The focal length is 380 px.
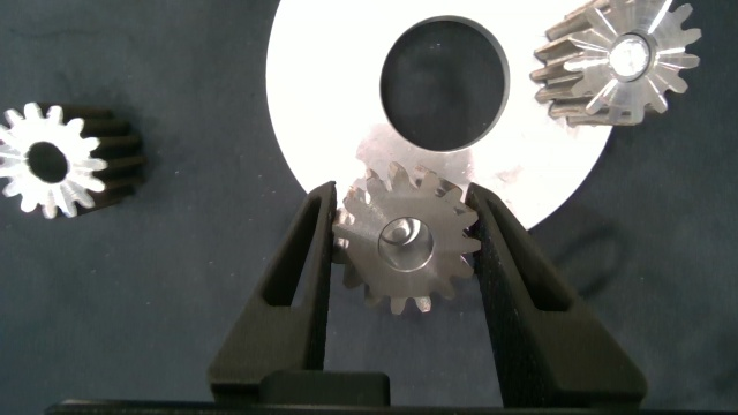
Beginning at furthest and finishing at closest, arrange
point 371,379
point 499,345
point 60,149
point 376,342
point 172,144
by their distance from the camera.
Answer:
point 376,342, point 172,144, point 60,149, point 499,345, point 371,379

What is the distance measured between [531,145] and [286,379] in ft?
0.40

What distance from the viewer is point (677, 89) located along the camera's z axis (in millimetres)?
115

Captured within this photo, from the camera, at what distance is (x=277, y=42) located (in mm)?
138

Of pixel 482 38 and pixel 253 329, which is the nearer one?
pixel 253 329

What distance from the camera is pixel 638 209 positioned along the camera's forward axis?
0.16 meters

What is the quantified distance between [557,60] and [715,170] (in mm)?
94

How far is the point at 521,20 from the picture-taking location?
135 mm

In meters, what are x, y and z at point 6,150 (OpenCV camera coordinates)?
(-0.129, -0.020, 0.132)

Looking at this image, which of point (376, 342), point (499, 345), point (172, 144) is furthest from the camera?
point (376, 342)

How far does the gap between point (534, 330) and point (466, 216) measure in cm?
3.7

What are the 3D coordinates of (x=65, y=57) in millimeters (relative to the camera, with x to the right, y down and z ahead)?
(-120, -60, 147)

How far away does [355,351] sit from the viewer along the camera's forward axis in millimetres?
175

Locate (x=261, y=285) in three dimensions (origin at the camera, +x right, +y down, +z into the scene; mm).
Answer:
(-23, 17, 81)

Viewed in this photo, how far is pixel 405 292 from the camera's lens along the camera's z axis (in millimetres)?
105

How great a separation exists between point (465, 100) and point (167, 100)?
0.391 feet

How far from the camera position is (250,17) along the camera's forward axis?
0.467ft

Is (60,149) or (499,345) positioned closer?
(499,345)

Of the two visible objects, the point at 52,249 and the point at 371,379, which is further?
the point at 52,249

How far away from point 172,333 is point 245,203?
0.07 metres

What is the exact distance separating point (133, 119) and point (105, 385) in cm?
12.9

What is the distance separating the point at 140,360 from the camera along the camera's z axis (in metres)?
0.18

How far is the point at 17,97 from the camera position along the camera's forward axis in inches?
5.93
